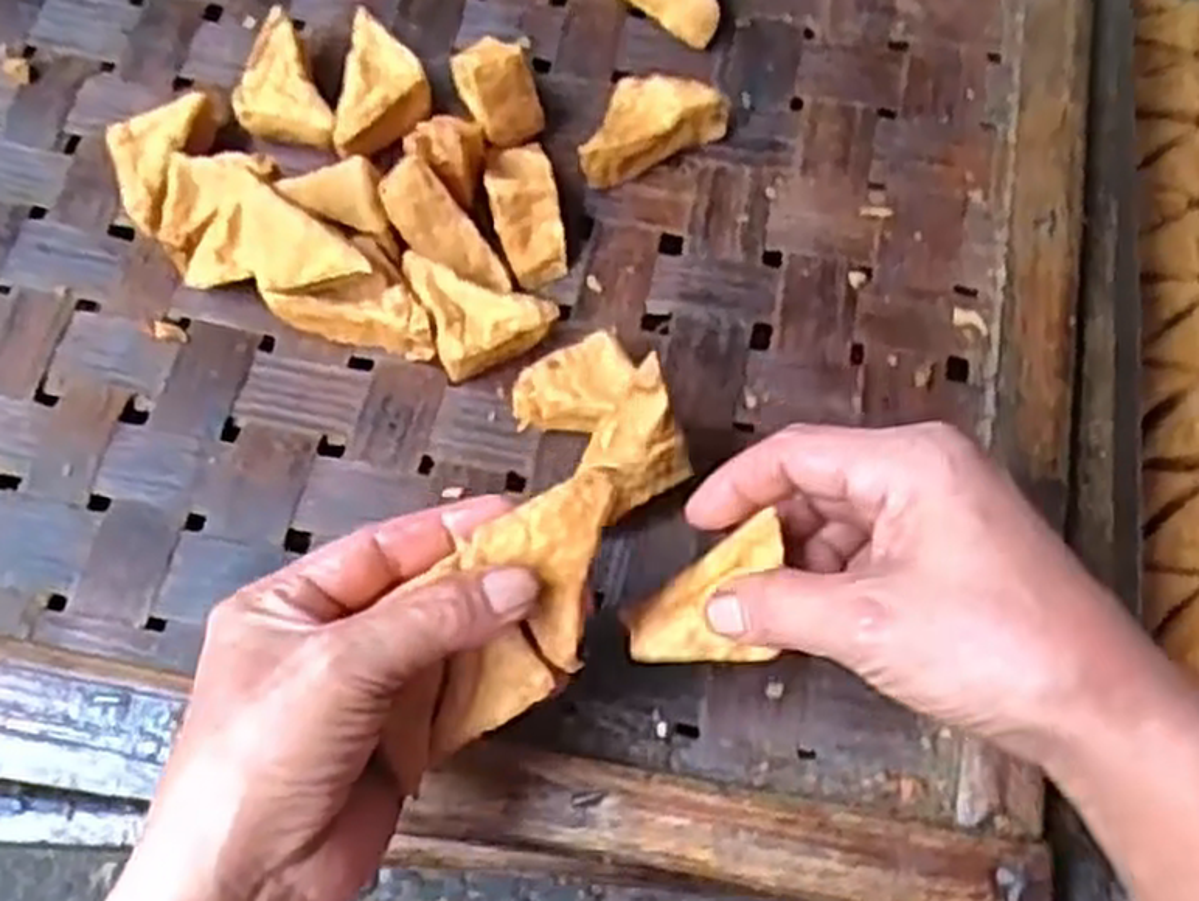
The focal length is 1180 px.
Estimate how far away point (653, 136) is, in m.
0.54
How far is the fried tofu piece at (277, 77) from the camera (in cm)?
55.5
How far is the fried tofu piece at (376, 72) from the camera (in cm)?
55.7
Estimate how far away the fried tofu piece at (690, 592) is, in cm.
39.7
